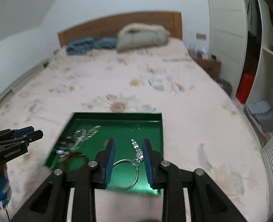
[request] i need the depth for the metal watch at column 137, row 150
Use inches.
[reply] It's about 10.8 in away.
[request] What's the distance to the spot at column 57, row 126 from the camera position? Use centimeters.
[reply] 36.0 cm from the camera.
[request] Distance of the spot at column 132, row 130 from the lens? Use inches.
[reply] Estimated at 12.9 in.
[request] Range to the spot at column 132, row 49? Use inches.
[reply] Somewhere near 40.2 in.
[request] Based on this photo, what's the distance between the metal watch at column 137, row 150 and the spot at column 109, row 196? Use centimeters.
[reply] approx 13.1 cm
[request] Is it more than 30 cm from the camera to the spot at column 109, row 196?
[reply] no
